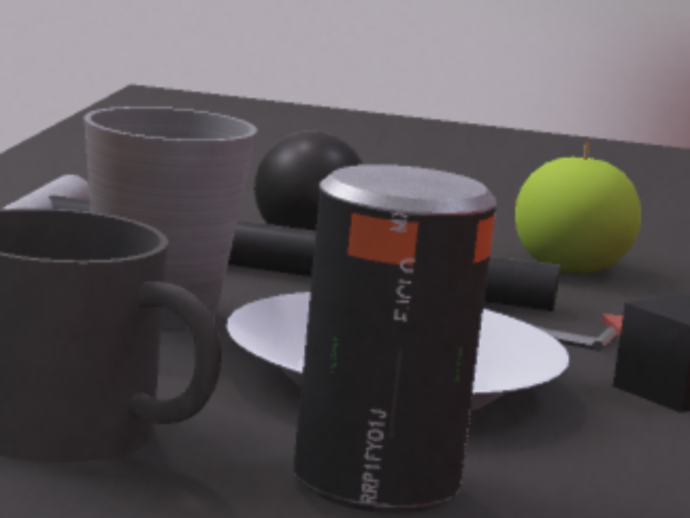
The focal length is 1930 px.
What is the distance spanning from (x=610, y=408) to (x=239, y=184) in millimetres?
205

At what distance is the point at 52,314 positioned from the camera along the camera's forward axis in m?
0.734

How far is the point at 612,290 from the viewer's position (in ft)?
3.605

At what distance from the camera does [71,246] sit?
0.815 m

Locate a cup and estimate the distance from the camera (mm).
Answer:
(173, 186), 909 mm

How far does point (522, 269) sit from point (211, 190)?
0.648 feet

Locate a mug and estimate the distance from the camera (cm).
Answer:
(62, 335), 73.6 cm

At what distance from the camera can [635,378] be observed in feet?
2.985

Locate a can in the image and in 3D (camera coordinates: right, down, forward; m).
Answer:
[392,335], at (0.017, 0.028, 0.712)

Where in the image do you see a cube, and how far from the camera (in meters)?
(682, 352), 0.888 meters

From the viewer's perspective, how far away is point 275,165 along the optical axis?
110.7 cm

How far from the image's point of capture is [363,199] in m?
0.706

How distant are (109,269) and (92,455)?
7.6 centimetres

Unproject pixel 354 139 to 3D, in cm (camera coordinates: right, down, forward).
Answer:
(0.7, -9.0, 147.6)

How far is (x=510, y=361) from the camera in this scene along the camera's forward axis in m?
0.908

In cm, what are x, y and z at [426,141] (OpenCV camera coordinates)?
(6.2, -8.9, 149.5)

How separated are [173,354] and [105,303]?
0.164m

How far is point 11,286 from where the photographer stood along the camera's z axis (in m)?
0.732
